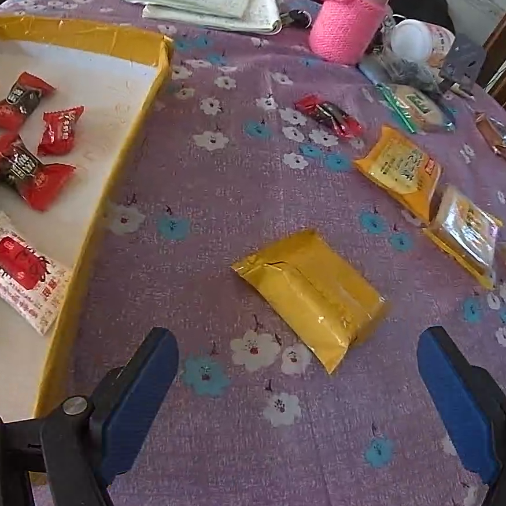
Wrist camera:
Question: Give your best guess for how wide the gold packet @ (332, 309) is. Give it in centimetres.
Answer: approximately 5.0 centimetres

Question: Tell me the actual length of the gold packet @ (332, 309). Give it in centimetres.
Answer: approximately 7.4 centimetres

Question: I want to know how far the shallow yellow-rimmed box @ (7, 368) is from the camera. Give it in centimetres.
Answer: approximately 11.7 centimetres

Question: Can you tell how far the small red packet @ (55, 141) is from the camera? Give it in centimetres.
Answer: approximately 18.9 centimetres

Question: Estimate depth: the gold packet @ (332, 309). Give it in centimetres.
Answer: approximately 18.3 centimetres

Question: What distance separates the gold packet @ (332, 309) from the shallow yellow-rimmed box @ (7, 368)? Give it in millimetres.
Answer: approximately 169 millimetres

